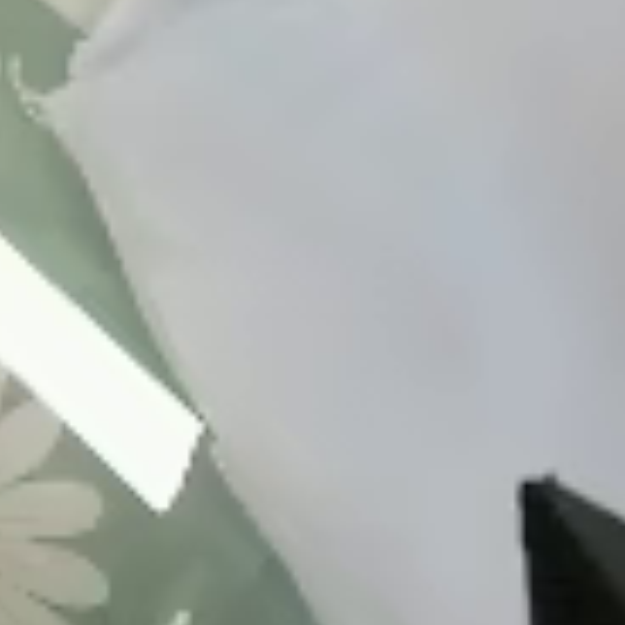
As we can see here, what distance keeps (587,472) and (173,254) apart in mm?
100

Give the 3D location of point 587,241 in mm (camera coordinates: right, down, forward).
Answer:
(49, -13, 279)

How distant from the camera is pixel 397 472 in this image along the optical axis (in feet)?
1.02

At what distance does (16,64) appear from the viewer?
35.3 cm

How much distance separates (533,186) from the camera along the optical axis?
28.3 centimetres

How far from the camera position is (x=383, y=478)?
31.3cm

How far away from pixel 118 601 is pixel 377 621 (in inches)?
2.84

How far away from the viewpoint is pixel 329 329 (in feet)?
1.03

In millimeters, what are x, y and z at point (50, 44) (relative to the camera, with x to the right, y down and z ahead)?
(-59, -60, 345)

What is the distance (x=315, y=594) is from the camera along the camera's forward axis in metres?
0.33

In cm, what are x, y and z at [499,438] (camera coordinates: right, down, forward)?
(3.5, 2.3, 29.6)

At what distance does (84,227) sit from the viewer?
350 millimetres

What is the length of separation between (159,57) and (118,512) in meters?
0.11

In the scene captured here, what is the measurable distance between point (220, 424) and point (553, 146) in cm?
9.9

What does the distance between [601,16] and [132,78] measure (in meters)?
0.11

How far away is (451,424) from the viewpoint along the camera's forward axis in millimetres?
302

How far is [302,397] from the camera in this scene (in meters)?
0.32

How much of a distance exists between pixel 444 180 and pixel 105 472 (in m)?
0.12
